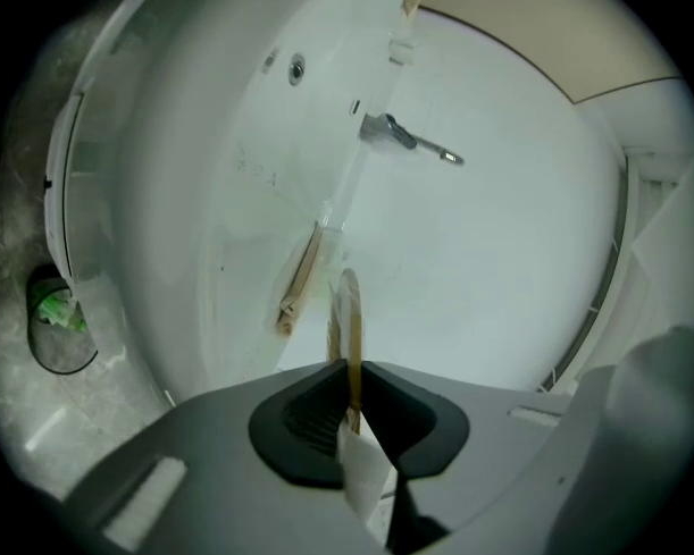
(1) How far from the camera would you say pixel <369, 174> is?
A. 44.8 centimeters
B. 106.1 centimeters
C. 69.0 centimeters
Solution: A
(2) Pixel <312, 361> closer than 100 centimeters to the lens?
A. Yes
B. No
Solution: A
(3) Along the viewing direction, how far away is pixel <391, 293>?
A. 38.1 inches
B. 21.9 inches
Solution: B
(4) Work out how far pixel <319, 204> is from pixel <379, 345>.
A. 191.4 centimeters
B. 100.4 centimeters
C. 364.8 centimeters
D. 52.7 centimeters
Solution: D
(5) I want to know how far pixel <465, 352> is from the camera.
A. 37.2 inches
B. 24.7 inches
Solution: B
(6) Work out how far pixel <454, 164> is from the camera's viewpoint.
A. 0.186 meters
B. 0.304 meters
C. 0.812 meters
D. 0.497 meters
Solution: B
